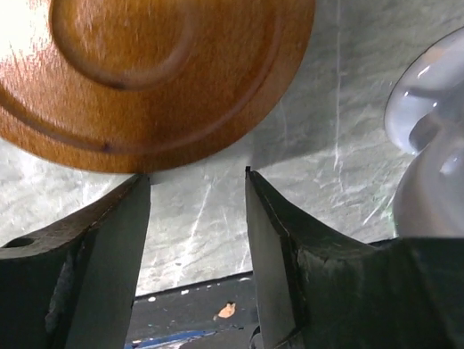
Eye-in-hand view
Is the brown saucer at (115, 45) inside 30 mm of the manipulator's finger tips? (yes/no)
no
